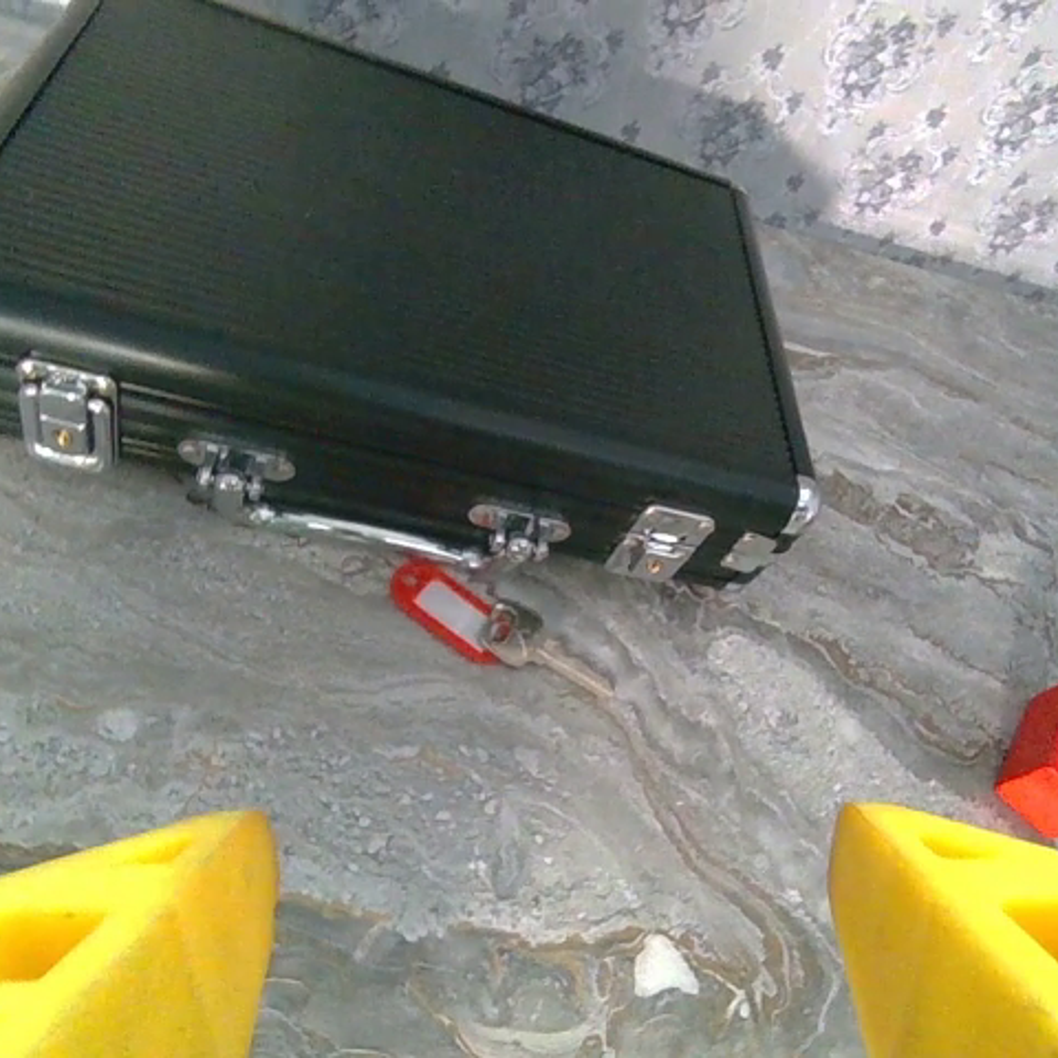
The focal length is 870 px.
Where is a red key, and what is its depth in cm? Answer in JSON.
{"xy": [426, 594], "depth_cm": 30.6}
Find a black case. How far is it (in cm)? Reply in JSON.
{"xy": [446, 325], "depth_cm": 29.0}
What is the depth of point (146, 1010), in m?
0.07
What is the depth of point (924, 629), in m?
0.39
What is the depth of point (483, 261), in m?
0.32
